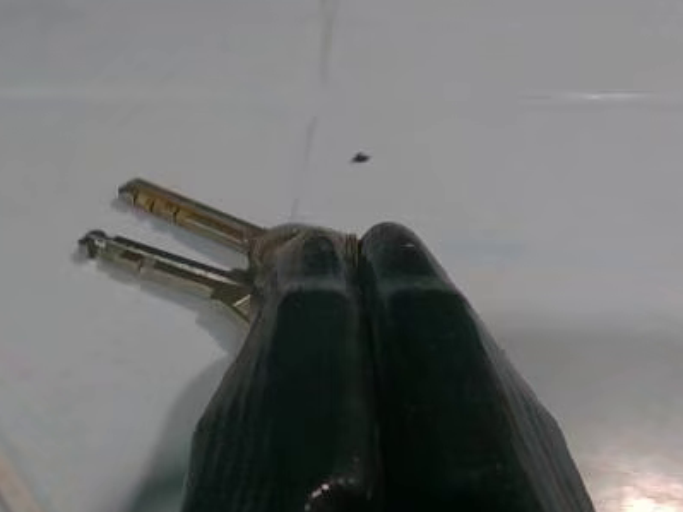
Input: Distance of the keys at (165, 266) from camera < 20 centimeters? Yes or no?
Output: yes
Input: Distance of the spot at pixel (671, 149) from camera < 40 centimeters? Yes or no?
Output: yes
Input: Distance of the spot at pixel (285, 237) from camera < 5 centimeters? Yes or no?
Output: no
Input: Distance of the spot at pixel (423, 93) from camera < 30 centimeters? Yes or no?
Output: yes
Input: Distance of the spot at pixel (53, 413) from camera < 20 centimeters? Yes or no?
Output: yes
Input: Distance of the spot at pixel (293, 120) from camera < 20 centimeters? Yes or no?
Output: yes
